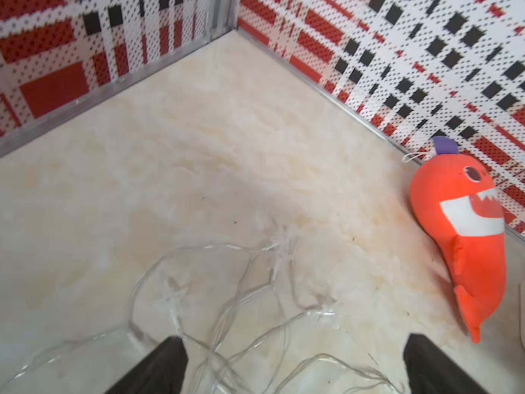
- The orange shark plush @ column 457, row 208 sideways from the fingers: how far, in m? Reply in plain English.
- That's 0.197 metres right.
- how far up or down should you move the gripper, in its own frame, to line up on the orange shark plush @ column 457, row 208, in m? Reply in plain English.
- It's 0.054 metres down.
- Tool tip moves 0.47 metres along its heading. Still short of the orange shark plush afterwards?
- No.
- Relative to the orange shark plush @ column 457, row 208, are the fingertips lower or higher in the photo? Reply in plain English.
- In the photo, the fingertips appear lower than the orange shark plush @ column 457, row 208.
